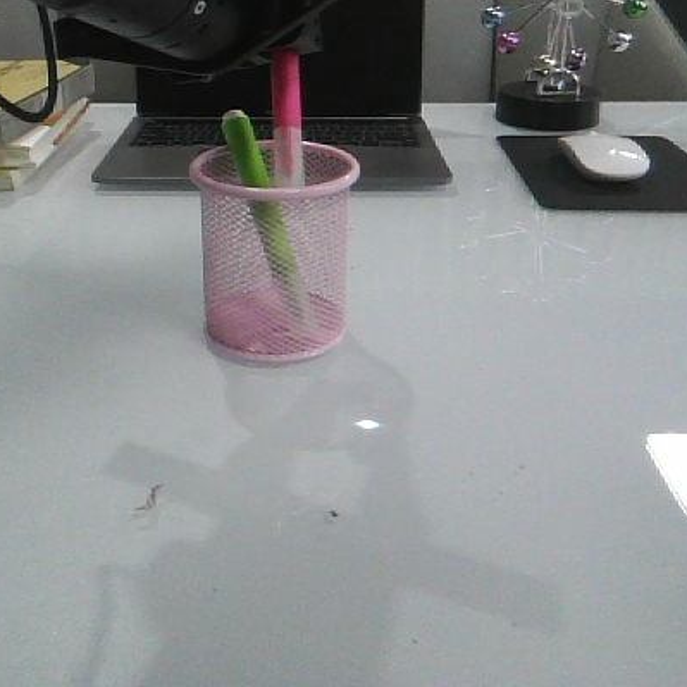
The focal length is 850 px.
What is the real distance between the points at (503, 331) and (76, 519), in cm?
26.4
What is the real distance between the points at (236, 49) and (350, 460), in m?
0.60
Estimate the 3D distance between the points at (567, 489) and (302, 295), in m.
0.16
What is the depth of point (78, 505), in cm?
35.5
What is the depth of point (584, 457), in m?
0.38
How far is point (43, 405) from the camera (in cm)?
42.2
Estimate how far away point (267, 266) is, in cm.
42.9
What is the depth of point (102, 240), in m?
0.62
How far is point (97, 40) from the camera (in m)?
0.40
